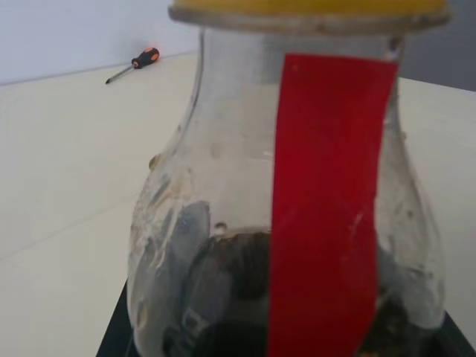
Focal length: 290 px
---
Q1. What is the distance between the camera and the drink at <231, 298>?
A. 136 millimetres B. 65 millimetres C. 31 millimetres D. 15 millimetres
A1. B

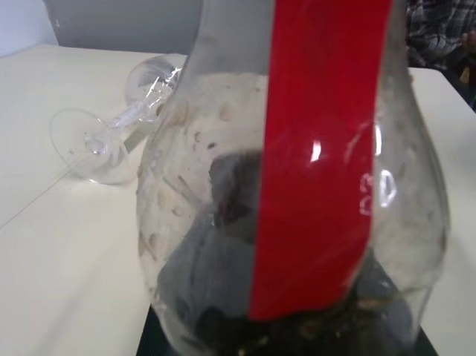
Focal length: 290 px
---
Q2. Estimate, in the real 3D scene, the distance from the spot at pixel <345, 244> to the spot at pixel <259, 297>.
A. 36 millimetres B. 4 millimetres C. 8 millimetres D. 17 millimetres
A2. A

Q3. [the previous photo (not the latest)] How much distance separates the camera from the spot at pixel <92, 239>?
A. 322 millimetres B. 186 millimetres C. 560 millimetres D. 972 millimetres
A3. B

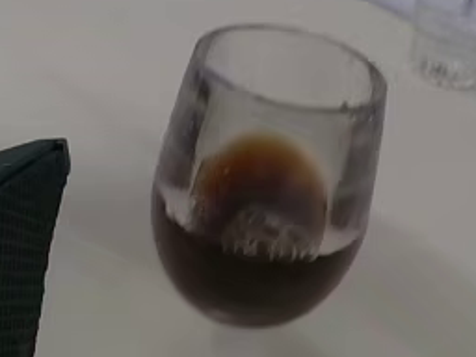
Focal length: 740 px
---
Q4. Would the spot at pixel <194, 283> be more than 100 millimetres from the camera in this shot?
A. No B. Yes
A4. B

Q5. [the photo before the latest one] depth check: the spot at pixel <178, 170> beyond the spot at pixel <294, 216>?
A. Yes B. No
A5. A

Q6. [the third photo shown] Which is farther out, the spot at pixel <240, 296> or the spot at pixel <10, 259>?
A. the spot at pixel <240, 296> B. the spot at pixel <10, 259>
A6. A

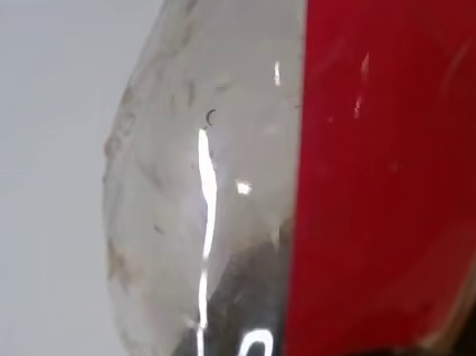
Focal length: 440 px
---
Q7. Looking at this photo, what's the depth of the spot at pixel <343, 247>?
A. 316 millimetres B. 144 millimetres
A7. B

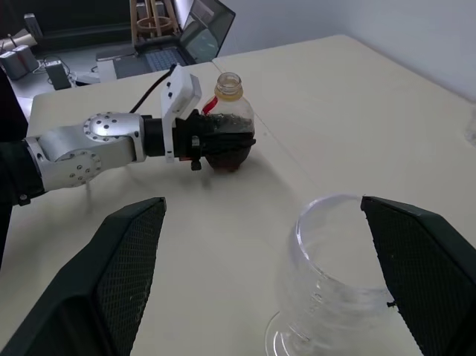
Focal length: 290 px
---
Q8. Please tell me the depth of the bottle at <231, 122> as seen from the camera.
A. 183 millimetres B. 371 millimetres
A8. B

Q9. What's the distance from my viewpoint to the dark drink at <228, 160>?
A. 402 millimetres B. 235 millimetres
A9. A

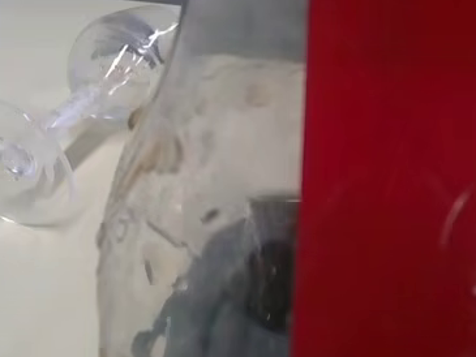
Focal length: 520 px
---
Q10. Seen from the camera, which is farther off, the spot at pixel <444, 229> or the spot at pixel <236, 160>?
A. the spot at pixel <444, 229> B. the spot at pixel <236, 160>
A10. B

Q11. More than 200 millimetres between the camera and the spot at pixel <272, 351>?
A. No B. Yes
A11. A

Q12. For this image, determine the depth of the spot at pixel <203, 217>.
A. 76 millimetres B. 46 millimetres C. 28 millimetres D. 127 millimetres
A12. D

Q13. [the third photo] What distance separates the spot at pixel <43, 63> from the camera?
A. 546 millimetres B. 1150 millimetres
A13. A

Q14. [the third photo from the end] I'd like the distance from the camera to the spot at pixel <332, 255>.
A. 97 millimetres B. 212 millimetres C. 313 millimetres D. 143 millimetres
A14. D

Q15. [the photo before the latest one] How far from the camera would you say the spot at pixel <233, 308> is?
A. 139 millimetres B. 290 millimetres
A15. B

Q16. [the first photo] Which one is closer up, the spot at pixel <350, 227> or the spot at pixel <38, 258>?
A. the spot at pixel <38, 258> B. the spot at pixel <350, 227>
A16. B

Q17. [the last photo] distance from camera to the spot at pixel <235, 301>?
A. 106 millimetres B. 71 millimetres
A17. B

